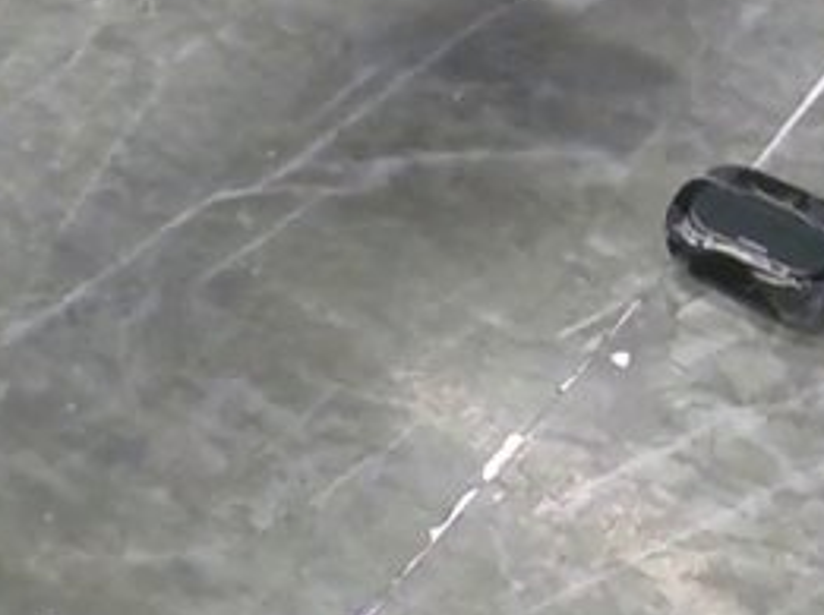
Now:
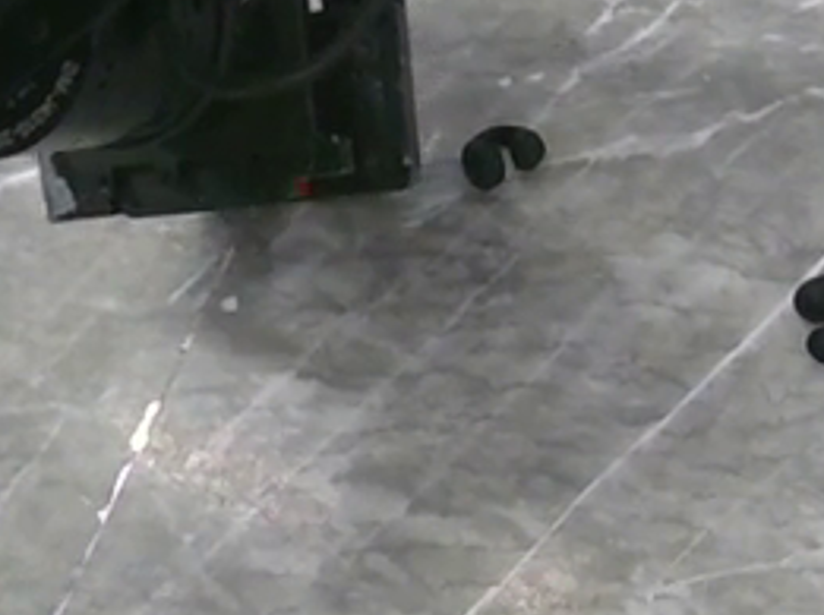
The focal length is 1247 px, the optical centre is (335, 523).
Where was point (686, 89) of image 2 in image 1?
out of view
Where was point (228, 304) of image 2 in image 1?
[620, 358]
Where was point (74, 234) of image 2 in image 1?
[474, 234]
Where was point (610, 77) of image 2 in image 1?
out of view
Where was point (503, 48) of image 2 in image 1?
out of view
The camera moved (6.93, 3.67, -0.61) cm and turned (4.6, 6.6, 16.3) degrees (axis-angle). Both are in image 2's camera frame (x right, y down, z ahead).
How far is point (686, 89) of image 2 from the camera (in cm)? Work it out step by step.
Match in image 1: out of view, so can't triangulate
Depth ≈ 40.5 cm
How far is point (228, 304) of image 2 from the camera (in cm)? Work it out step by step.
Match in image 1: (620, 358)
Lens distortion: small
With the camera's turn undone = (620, 358) rotated by (-4.6, -6.6, -16.3) degrees = (430, 409)
Parallax in x = 430 − 228 = 202 px
Pixels from centre = 430 − 335 = 95 px
Depth = (focal length × move right − pixels from centre × move ahead) / parallax = (1247 × 6.93 − 95 × (-0.61)) / 202 = (8641.71 − (-57.95)) / 202 = 8699.66 / 202 = 43.1 cm
